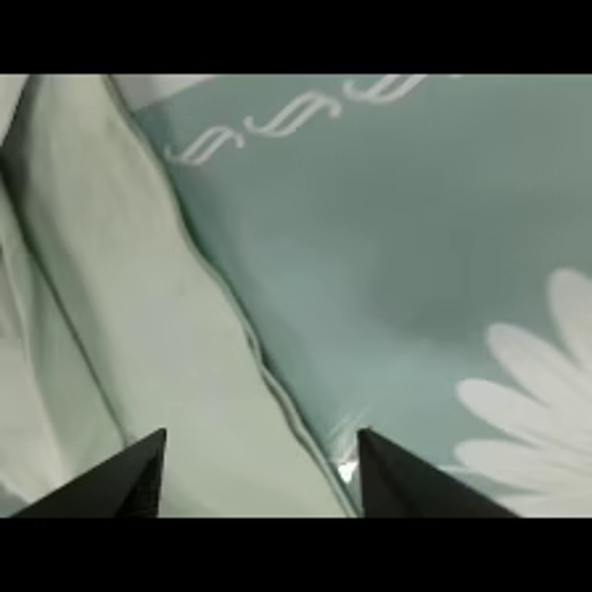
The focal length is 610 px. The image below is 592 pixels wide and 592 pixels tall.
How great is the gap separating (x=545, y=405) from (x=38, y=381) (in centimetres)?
21.2

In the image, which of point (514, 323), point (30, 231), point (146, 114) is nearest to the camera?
point (514, 323)

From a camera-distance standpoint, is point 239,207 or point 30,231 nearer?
point 239,207

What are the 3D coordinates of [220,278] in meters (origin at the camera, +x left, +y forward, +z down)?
(0.013, 0.212, -0.018)

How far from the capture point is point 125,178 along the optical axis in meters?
0.22

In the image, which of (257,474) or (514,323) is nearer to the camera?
(514,323)

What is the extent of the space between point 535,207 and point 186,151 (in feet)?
0.36

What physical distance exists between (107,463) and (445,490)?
0.286 ft

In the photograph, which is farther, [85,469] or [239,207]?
[85,469]

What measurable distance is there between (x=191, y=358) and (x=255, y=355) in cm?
3.0

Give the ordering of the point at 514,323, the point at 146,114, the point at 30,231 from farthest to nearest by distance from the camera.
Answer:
the point at 30,231, the point at 146,114, the point at 514,323

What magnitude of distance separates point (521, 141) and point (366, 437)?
0.09 meters

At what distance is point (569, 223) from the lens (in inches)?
5.80

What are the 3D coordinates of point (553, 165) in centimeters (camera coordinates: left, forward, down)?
(-7.1, 14.5, -3.9)

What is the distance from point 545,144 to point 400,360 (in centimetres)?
7.1

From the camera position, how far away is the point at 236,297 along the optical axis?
212 mm

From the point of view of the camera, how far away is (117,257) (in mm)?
234

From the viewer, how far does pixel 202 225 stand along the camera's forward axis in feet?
0.68

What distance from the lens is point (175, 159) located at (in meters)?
0.20

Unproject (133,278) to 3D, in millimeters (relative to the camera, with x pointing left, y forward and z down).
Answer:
(48, 235, -20)

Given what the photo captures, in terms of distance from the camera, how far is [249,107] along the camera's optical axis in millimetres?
183

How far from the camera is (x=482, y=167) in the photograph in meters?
0.15

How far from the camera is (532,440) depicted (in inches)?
6.70
